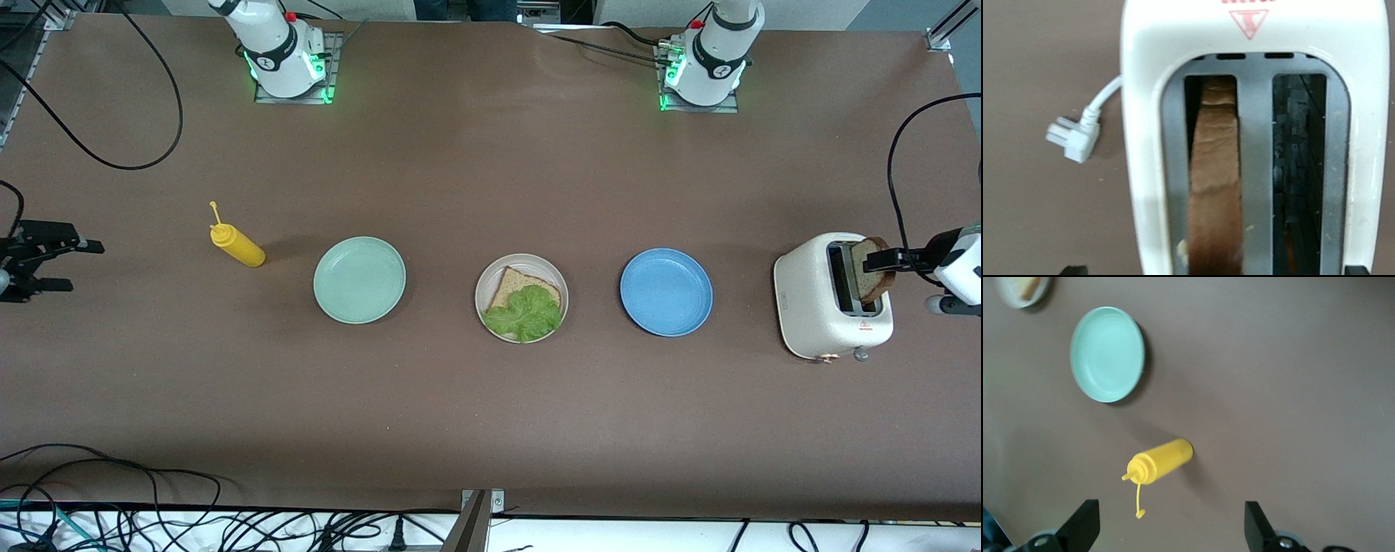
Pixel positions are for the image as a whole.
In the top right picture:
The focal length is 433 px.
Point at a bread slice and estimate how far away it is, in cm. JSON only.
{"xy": [1217, 230], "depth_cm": 14.8}
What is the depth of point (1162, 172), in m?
0.21
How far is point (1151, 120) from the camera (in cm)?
20.2
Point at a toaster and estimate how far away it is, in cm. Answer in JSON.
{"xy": [1257, 8], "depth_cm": 18.6}
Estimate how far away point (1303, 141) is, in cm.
22.0
